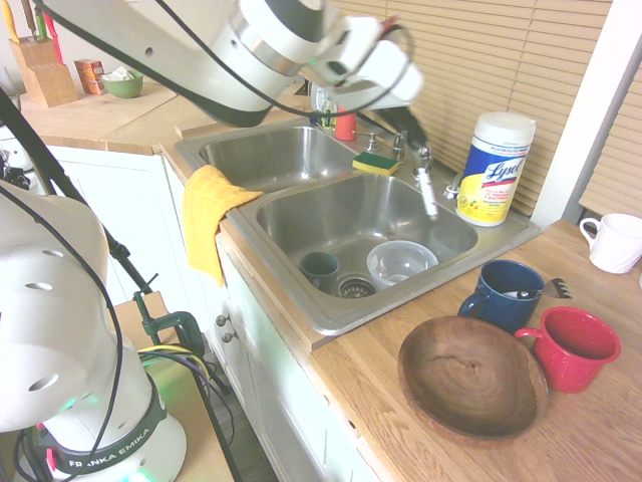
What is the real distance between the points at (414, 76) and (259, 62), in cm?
19.3
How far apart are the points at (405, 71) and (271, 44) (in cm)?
17.1
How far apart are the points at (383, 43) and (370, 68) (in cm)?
3.4
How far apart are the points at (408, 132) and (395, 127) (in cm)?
2.5
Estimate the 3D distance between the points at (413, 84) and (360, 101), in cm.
11.3
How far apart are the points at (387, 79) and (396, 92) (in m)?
0.020
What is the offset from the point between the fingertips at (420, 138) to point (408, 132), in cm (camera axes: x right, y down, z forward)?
-2.5, -0.3, -2.4
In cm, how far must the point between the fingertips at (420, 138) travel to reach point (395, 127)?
4.6
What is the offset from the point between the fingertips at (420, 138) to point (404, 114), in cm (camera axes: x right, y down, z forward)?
-3.4, -2.4, -3.9
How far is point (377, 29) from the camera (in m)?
0.466
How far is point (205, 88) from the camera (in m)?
0.432
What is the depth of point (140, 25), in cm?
36.8
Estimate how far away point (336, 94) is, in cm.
61.7
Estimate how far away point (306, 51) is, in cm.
42.2
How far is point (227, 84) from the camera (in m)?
0.436
